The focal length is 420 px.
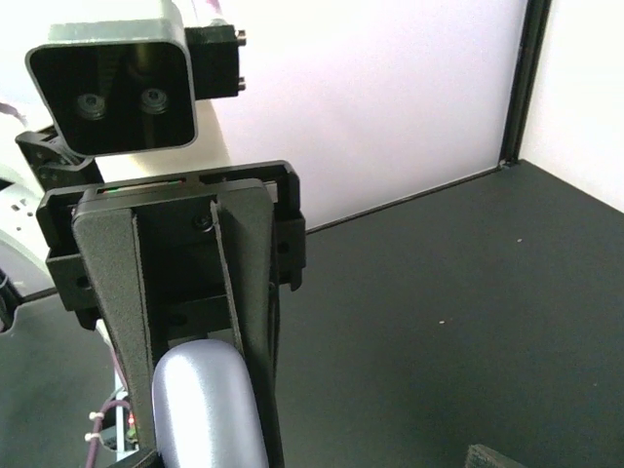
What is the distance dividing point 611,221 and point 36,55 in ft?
2.72

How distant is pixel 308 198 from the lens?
0.82 metres

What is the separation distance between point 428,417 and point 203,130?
17.05 inches

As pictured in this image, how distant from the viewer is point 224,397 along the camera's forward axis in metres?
0.11

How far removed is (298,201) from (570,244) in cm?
65.0

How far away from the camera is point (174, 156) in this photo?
0.556ft

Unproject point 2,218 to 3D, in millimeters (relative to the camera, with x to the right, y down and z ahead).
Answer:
(-303, -15, 403)

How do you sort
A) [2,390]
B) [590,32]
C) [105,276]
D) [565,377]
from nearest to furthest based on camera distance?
[105,276], [565,377], [2,390], [590,32]

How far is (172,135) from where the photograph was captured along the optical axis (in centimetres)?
13.8

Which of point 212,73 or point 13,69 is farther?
point 13,69

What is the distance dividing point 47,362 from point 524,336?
0.66 m

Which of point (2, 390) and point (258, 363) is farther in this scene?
point (2, 390)

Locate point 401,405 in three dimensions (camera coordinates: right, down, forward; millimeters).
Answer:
(104, 199, 492)

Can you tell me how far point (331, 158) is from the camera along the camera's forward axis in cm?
78.6

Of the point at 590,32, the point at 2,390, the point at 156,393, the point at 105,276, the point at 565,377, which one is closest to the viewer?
the point at 156,393

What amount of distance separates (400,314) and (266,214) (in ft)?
1.58

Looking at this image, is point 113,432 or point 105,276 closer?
point 105,276

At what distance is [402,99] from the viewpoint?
0.78 m

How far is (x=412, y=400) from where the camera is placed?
0.49 m

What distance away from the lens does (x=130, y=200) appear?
153 mm

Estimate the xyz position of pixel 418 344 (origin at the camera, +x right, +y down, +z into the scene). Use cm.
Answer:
(14.0, 14.5, 55.5)

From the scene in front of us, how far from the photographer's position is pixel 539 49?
2.604 ft

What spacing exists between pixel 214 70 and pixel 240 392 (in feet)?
0.33
